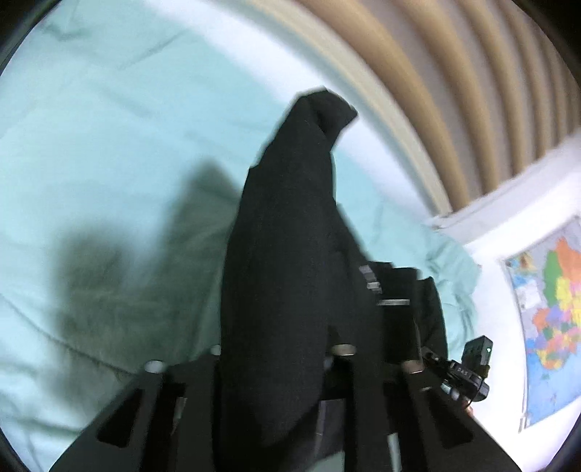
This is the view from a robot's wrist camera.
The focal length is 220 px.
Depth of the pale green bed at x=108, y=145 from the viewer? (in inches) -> 6.5 inches
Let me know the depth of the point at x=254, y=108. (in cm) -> 37.3 centimeters
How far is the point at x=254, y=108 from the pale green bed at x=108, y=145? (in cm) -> 29.2 centimeters
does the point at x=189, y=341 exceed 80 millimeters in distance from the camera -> Yes
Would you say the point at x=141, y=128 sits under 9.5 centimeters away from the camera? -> No
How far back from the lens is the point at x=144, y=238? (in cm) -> 18.4 centimeters
